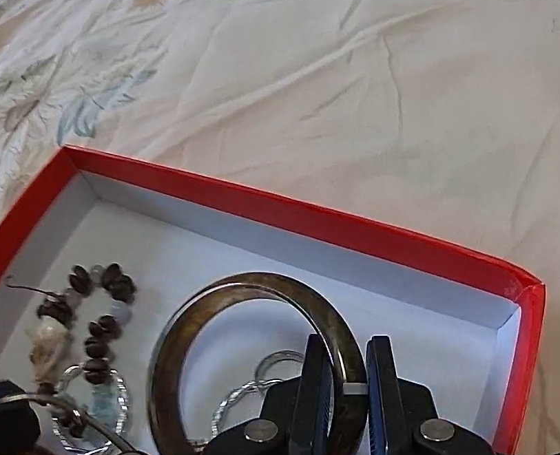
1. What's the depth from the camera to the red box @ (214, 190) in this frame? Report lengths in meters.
about 0.149 meters
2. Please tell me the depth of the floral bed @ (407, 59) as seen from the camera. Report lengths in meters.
about 0.215 meters
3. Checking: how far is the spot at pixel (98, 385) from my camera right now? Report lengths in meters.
about 0.148 meters
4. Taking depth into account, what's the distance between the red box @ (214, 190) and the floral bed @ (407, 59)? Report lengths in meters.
about 0.138 meters
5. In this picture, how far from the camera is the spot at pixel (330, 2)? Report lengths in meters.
about 0.288 meters
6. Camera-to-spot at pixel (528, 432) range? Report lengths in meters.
about 0.102 meters
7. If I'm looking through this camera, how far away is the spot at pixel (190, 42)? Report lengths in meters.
about 0.287 meters
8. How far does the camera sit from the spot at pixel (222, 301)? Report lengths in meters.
about 0.138 meters
